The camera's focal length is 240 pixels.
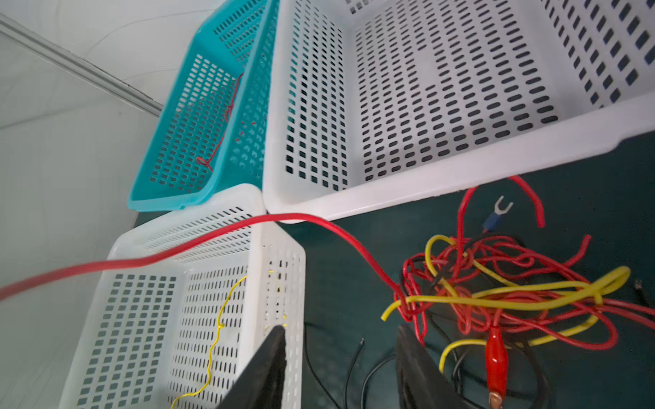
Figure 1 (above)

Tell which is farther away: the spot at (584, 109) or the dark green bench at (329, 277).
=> dark green bench at (329, 277)
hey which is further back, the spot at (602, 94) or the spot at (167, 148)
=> spot at (167, 148)
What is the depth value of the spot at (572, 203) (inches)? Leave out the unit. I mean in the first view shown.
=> 6.4
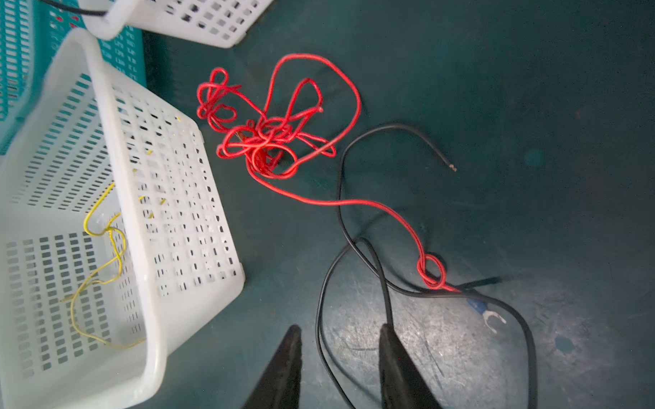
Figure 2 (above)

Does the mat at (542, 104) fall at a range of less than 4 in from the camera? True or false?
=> False.
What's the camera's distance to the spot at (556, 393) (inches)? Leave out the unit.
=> 5.2
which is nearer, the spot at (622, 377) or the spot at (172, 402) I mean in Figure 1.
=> spot at (622, 377)
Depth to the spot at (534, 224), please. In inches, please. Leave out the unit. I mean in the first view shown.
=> 6.8
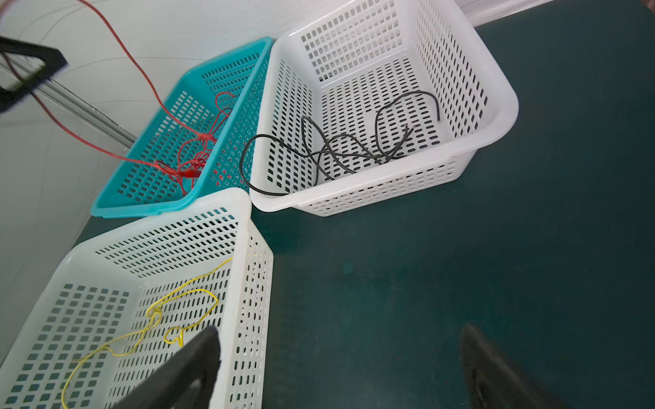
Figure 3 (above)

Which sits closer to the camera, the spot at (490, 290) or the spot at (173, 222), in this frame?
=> spot at (490, 290)
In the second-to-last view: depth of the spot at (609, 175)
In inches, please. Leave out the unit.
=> 4.7
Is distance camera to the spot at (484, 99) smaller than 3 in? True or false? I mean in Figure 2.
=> False.
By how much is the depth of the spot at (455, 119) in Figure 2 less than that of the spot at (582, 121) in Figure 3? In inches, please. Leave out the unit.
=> 3.6
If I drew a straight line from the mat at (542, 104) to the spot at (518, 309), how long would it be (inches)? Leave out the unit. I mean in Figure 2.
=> 4.5
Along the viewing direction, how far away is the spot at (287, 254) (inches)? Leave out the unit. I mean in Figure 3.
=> 13.5
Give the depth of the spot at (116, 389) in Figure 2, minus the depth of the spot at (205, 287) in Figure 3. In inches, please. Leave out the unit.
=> -8.2
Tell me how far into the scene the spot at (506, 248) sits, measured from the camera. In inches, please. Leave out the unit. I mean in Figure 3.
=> 9.0
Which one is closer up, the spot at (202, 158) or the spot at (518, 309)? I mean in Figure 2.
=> spot at (518, 309)
